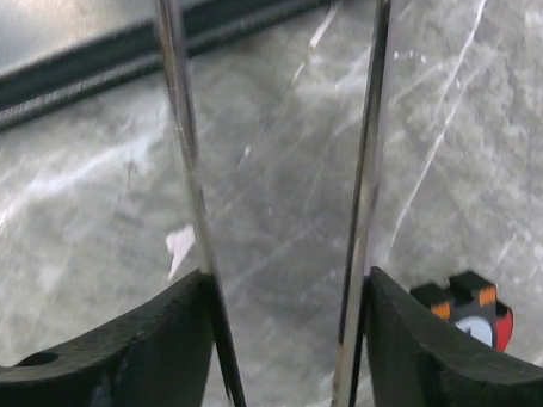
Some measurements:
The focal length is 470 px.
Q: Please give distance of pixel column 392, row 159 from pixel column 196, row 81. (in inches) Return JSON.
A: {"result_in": 3}
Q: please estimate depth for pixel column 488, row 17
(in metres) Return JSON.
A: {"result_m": 0.19}
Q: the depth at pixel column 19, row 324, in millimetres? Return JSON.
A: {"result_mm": 178}
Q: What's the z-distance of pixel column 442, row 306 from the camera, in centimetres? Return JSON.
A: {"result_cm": 20}
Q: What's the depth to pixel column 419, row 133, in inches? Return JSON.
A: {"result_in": 8}
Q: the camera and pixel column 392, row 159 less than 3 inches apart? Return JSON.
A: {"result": false}
